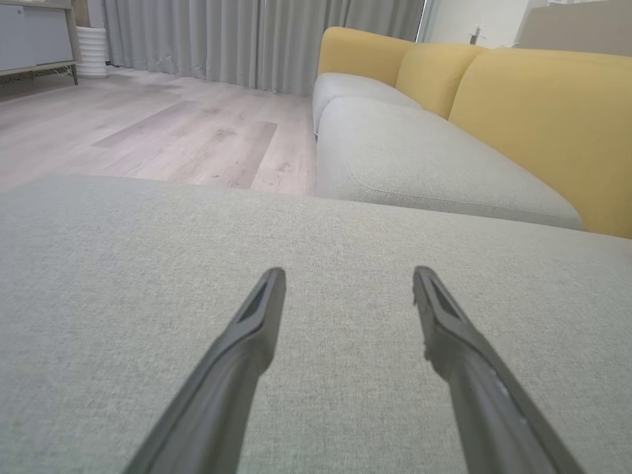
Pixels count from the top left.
Hey, which is nearer the camera, the spot at (518, 64) or the spot at (559, 34)?
=> the spot at (518, 64)
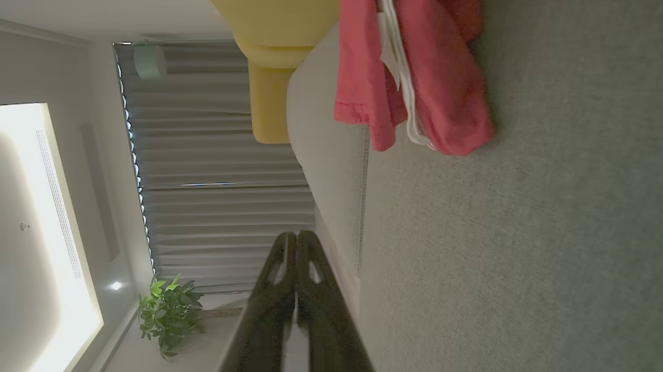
Hey, which is nearer the camera, the plant @ (168, 313) or the spot at (34, 212)?
=> the spot at (34, 212)
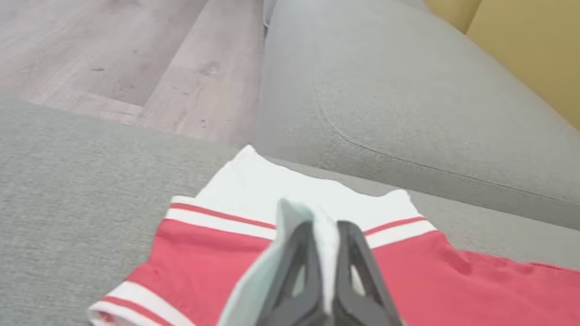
Hey, which is nearer the camera, the spot at (206, 193) or the spot at (574, 96)?
=> the spot at (206, 193)
